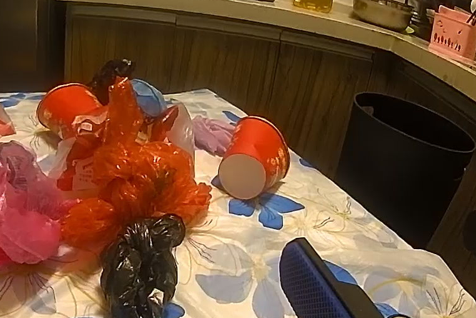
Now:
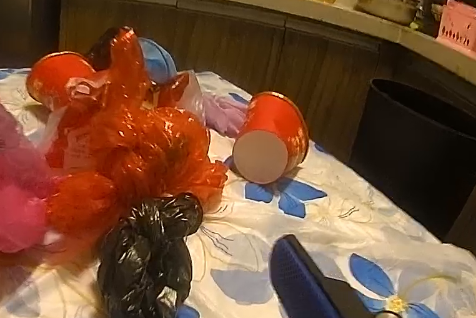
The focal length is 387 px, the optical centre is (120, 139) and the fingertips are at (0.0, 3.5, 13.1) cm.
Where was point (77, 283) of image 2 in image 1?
[85, 286]
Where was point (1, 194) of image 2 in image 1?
[25, 219]
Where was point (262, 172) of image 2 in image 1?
[243, 189]
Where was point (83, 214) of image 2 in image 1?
[89, 232]
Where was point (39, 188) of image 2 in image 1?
[53, 211]
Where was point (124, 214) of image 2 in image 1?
[121, 231]
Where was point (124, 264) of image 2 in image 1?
[120, 271]
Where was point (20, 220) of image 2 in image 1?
[40, 238]
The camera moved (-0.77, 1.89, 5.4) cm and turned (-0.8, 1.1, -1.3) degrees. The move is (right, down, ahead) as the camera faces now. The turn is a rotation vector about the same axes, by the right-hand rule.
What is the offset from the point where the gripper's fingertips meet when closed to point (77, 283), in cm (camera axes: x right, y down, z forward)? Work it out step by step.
Same point in image 1: (85, 286)
Lens distortion: small
Corrected for the turn = (85, 286) rotated by (0.8, -1.1, 1.3) degrees = (74, 279)
Shift in y = 279 - 283 = -4 px, too small to triangulate
Depth by eye: about 21.3 cm
Right of the camera: about -2.5 cm
Down from the camera: about 8.3 cm
From the fingertips = (right, down, depth) - fingertips = (-2.5, 8.3, 21.3) - (0.0, 3.5, 13.1) = (-2.5, 4.8, 8.2) cm
Between the fingers? no
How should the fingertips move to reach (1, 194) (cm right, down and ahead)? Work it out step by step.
Same point in image 1: (25, 219)
Lens distortion: small
Corrected for the turn = (25, 219) rotated by (0.8, -1.1, 1.3) degrees = (16, 212)
Shift in y = 212 - 194 = 18 px
Pixels from centre = 212 - 139 = 73 px
Depth = (focal length * move down - pixels from centre * move ahead) / shift = (387 * 1.89 - 73 * 5.4) / 18 = (731.43 - 394.2) / 18 = 337.23 / 18 = 18.7 cm
Right of the camera: about -6.0 cm
Down from the camera: about 2.7 cm
From the fingertips = (right, down, depth) - fingertips = (-6.0, 2.7, 18.7) - (0.0, 3.5, 13.1) = (-6.0, -0.8, 5.6) cm
Between the fingers? no
